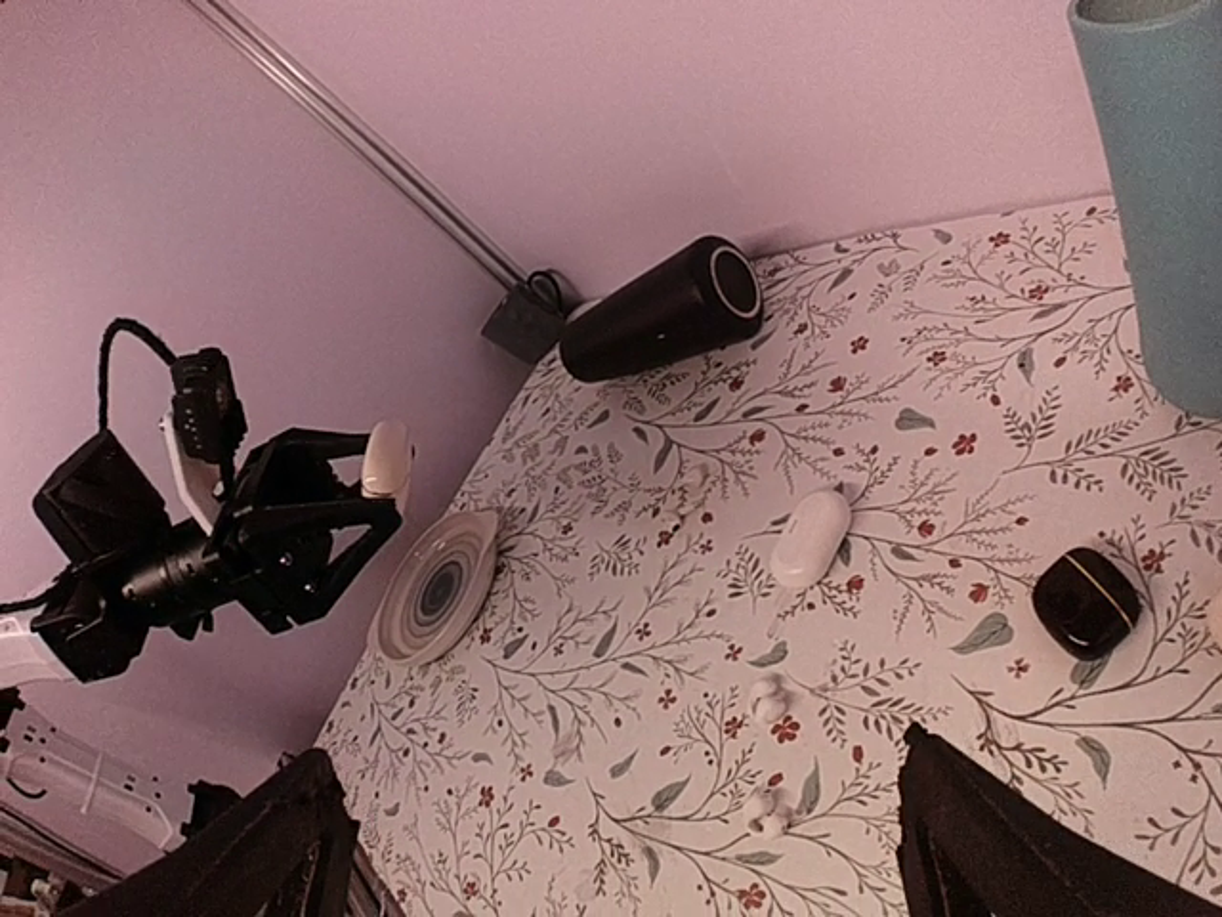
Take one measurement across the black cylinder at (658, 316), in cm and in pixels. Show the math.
Physical span ≈ 8.6 cm
Edges: (644, 273), (673, 362)
Span in pixels = √((673 - 644)² + (362 - 273)²) = 94 px
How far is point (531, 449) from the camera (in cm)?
74.3
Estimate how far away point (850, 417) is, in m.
0.440
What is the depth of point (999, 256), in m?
0.419
